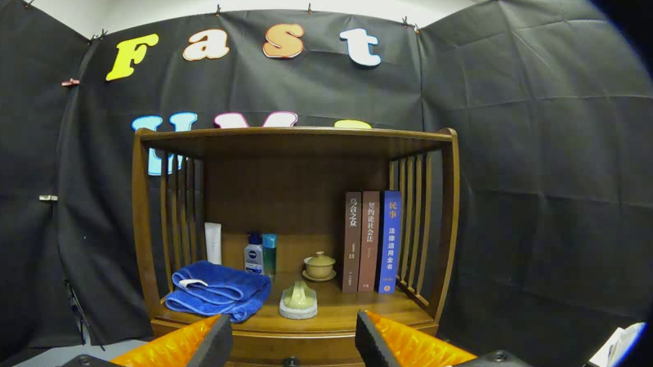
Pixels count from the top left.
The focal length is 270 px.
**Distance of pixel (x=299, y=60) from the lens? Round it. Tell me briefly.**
Pixel (x=299, y=60) has a depth from the camera of 119 cm.

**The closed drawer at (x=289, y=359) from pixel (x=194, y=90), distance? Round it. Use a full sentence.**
Pixel (x=194, y=90) lies at a distance from the closed drawer at (x=289, y=359) of about 124 cm.

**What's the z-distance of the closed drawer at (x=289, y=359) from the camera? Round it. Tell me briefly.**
The closed drawer at (x=289, y=359) sits 37 cm from the camera.

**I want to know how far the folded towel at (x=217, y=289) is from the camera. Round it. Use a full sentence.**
The camera's distance to the folded towel at (x=217, y=289) comes out to 45 cm.

